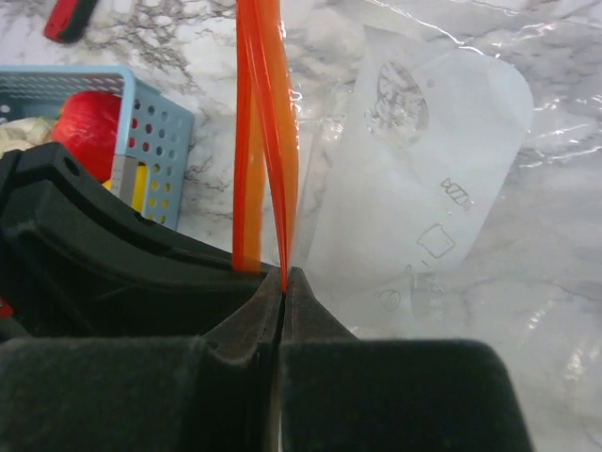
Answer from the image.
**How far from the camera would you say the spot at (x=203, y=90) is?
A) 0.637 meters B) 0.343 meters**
B

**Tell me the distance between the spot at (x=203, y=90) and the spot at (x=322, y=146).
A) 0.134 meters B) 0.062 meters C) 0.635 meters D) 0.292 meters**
A

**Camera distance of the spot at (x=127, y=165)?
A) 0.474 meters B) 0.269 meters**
B

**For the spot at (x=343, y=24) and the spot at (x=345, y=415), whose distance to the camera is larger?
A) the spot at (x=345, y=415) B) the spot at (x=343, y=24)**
B

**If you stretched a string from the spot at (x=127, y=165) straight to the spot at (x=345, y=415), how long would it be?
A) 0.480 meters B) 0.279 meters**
B

